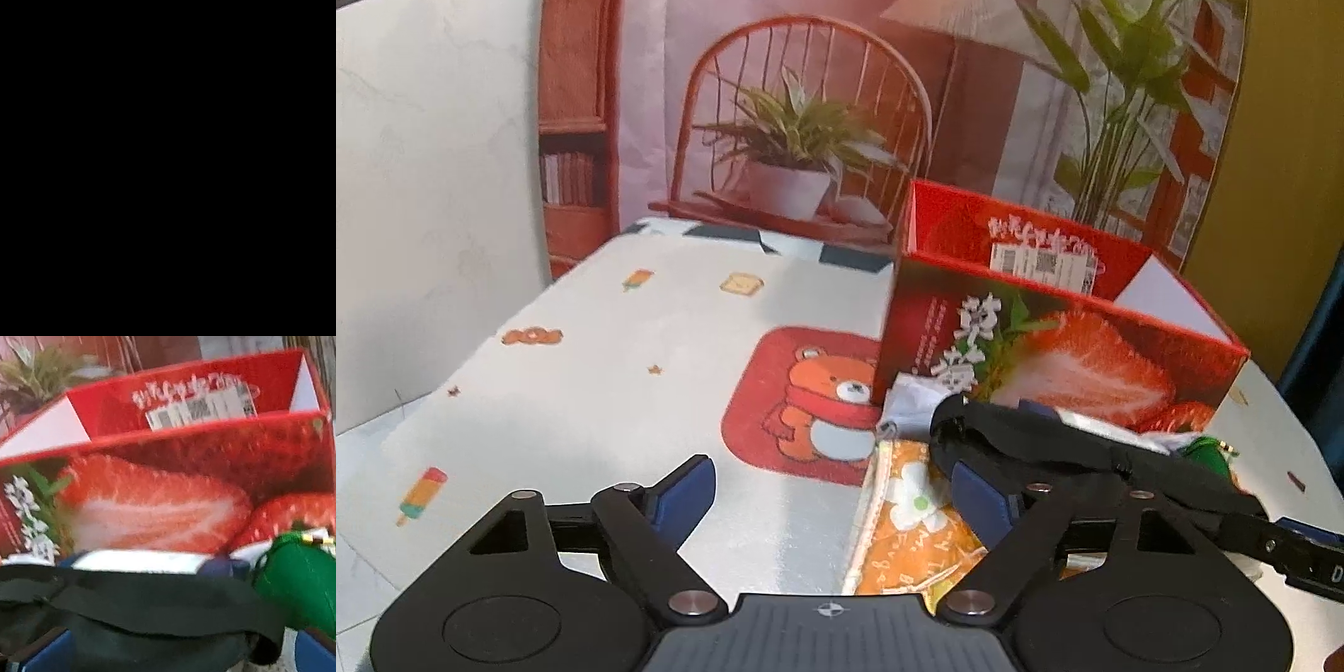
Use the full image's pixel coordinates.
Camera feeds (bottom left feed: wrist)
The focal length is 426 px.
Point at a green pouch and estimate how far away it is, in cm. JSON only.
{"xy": [309, 591], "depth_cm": 23.3}
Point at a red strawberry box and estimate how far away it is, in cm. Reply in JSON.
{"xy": [159, 488], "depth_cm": 30.1}
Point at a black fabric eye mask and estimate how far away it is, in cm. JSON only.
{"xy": [113, 619], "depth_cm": 18.1}
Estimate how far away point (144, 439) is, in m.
0.28
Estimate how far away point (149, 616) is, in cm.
17.8
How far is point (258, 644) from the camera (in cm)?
16.4
